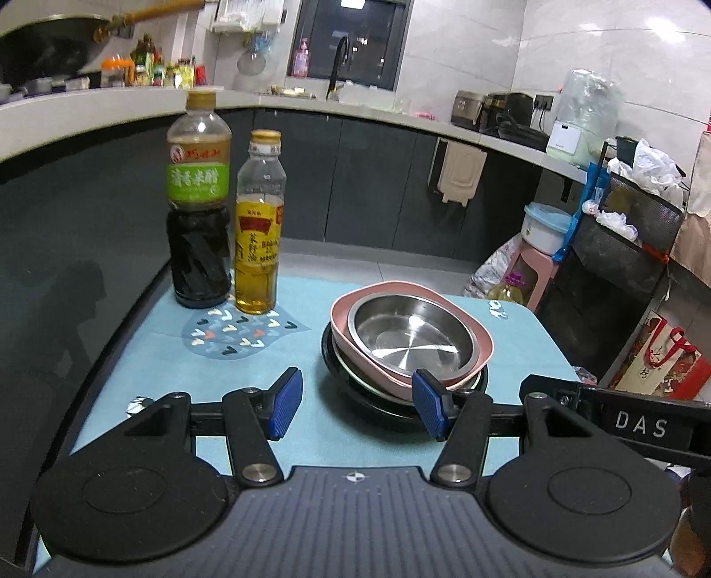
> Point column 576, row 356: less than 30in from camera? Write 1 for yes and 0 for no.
0
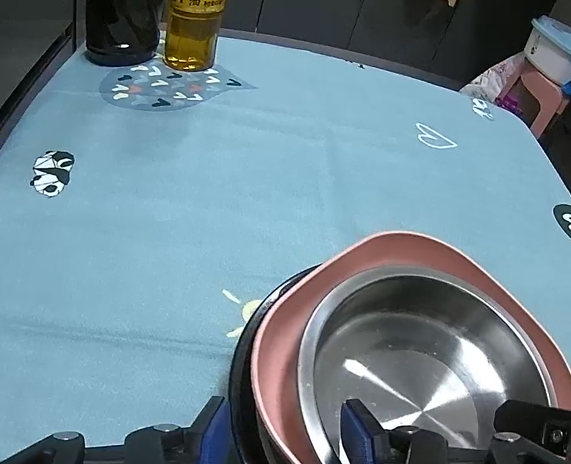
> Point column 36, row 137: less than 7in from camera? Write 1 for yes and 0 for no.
0
